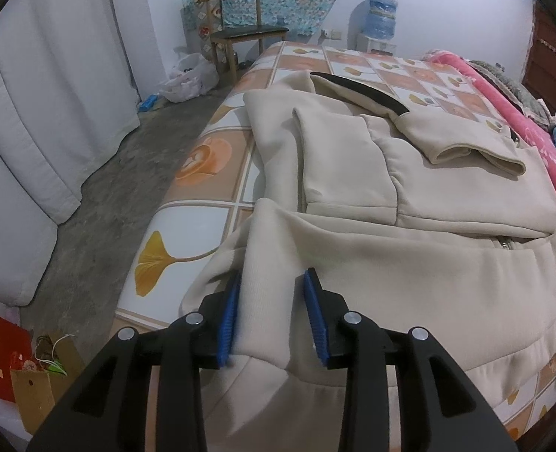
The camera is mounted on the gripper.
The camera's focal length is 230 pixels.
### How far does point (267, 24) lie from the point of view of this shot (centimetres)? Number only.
124.8

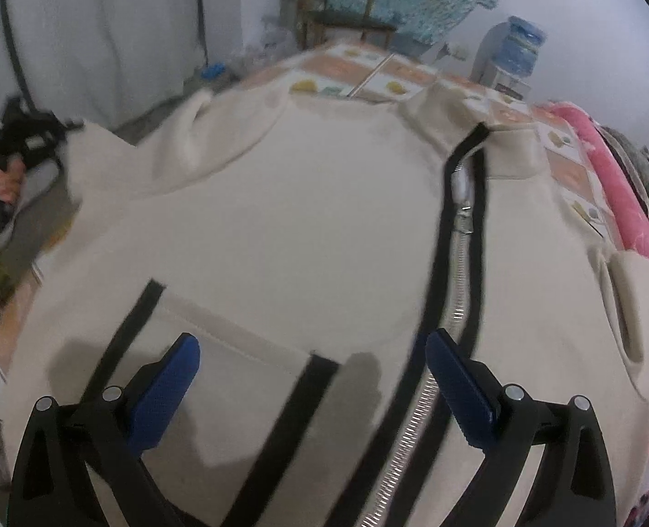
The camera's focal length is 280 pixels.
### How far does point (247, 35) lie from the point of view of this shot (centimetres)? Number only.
119.0

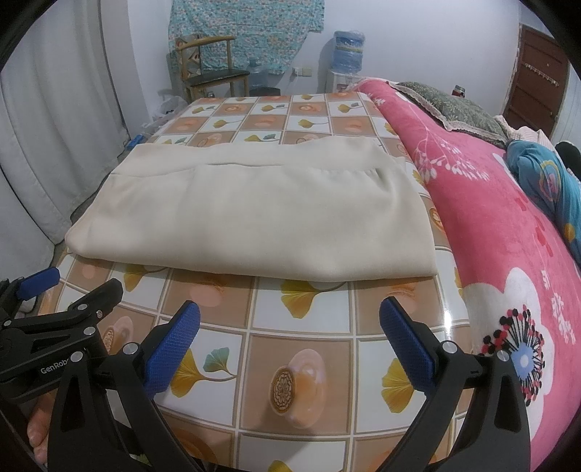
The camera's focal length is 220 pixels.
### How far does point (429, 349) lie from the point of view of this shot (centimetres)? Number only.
6.1

